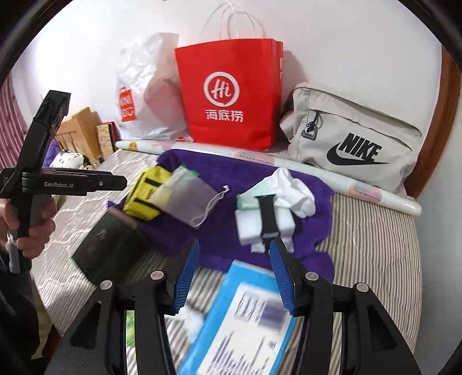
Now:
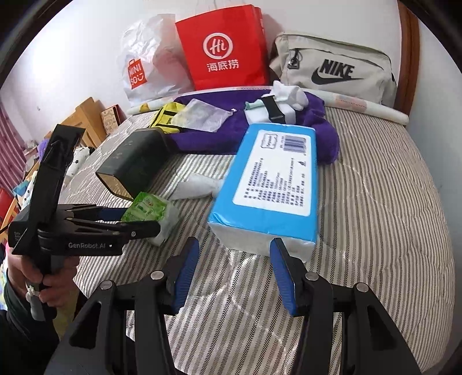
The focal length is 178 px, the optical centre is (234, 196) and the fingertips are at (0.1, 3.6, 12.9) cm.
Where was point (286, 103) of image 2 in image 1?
[286, 210]
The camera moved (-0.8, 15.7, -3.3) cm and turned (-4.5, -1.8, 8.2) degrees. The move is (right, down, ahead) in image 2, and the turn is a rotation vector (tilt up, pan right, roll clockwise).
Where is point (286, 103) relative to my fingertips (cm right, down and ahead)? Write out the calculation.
Match in image 1: (286, 210)
Lens distortion: too large to triangulate
Depth ≈ 28.1 cm
Right of the camera ≈ 9.3 cm
Down from the camera ≈ -16.7 cm
Offset = (right, down, depth) − fingertips = (9.3, -16.7, 28.1) − (0.1, 3.6, 12.9) = (9.2, -20.3, 15.2) cm
Between the fingers? no
